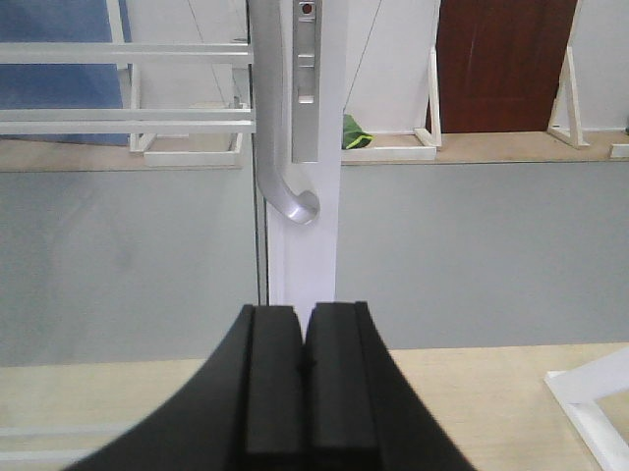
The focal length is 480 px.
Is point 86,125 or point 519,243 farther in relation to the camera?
point 519,243

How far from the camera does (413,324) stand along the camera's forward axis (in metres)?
1.541

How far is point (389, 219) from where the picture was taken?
214.2 cm

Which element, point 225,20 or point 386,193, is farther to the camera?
point 386,193

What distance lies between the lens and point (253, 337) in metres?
0.098

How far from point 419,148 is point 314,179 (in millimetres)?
2400

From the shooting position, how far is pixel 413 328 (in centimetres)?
152.2

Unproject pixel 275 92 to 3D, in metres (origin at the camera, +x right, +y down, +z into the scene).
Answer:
(-0.024, -0.103, 0.409)

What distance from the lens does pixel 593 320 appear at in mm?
1553

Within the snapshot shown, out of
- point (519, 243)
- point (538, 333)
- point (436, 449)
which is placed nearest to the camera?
point (436, 449)

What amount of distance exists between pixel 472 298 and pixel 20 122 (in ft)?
4.896

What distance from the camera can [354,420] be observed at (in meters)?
0.076

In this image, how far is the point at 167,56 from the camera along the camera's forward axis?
45.1cm

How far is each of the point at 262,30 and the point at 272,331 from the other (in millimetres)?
335

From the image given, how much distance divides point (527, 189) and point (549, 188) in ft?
0.380

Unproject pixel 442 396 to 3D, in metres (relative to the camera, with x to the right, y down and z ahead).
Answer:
(0.340, 0.449, 1.204)

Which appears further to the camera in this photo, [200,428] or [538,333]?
[538,333]

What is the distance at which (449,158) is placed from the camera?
279.8 centimetres

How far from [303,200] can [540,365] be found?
1.104 meters

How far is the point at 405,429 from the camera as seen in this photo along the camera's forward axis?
2.88 inches

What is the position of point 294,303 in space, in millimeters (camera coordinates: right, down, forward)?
(-12, 104, 566)

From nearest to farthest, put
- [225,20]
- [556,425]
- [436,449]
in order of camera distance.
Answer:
[436,449], [225,20], [556,425]

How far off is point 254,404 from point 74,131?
18.33 inches
